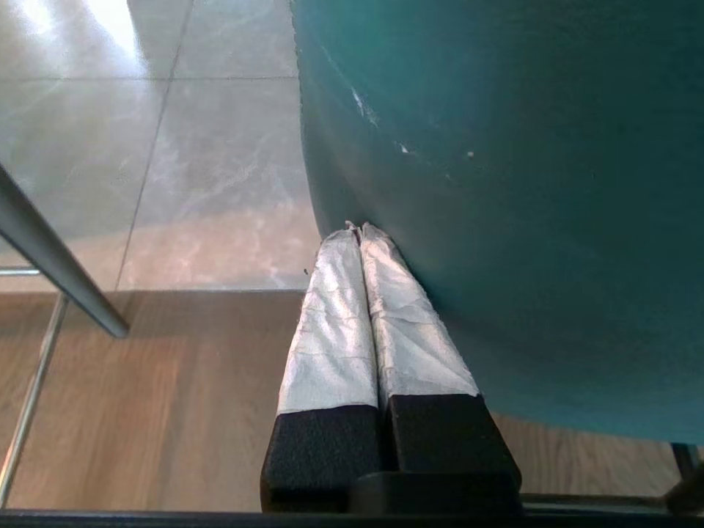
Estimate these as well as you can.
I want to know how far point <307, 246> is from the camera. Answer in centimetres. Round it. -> Somewhere near 87 centimetres.
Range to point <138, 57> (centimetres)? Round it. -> About 113 centimetres from the camera.
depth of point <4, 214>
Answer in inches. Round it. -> Approximately 18 inches.
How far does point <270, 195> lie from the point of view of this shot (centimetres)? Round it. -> It's 93 centimetres away.
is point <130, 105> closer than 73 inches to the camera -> Yes.
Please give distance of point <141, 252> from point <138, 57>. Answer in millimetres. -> That's roughly 588 millimetres.
